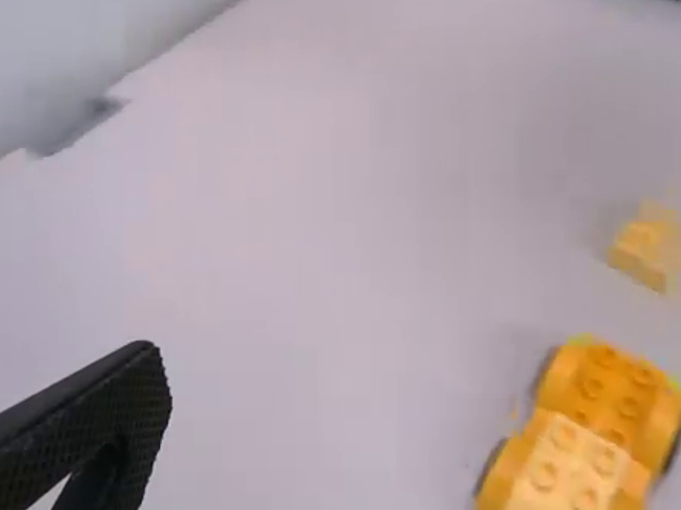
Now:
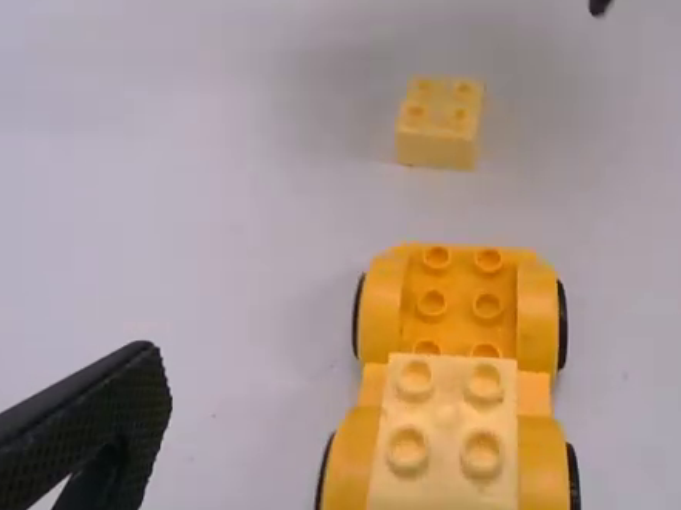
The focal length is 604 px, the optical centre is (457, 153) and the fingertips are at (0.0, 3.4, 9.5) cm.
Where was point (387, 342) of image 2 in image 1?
[555, 400]
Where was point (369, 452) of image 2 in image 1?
[520, 464]
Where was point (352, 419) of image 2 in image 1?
[517, 438]
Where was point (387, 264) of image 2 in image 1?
[573, 346]
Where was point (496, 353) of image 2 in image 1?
[623, 442]
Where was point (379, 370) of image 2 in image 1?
[544, 416]
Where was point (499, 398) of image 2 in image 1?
[610, 473]
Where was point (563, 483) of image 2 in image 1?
out of view
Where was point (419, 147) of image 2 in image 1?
[627, 262]
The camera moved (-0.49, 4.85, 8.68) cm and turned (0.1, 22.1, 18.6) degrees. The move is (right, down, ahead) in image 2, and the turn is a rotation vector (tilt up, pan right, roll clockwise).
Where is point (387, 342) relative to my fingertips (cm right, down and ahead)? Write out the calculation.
Same point in image 1: (555, 400)
Lens distortion: small
Without the rotation = (555, 400) rotated by (-0.1, -22.1, -18.6) degrees = (397, 392)
Parallax in y = 392 - 342 = 50 px
Pixels from centre = 392 - 153 = 239 px
Depth = (focal length · move down - pixels from centre · move ahead) / parallax = (604 · 4.85 - 239 · 8.68) / 50 = (2929.4 - 2074.52) / 50 = 854.88 / 50 = 17.1 cm
Right of the camera = (x - centre x) · depth / focal length = (387 - 457) · 17.1 / 604 = -2.0 cm
Down from the camera = (y - centre y) · depth / focal length = (342 - 153) · 17.1 / 604 = 5.4 cm
Offset = (right, down, depth) - fingertips = (-2.0, 5.4, 17.1) - (0.0, 3.4, 9.5) = (-2.0, 2.0, 7.6) cm
Between the fingers? no
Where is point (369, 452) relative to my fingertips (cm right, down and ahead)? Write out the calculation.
Same point in image 1: (520, 464)
Lens distortion: small, but the parallax is too slight for a reliable depth
Depth ≈ 14.0 cm
Right of the camera = (x - centre x) · depth / focal length = (369 - 457) · 14.0 / 604 = -2.0 cm
Down from the camera = (y - centre y) · depth / focal length = (452 - 153) · 14.0 / 604 = 6.9 cm
Offset = (right, down, depth) - fingertips = (-2.0, 6.9, 14.0) - (0.0, 3.4, 9.5) = (-2.0, 3.5, 4.5) cm
Between the fingers? no
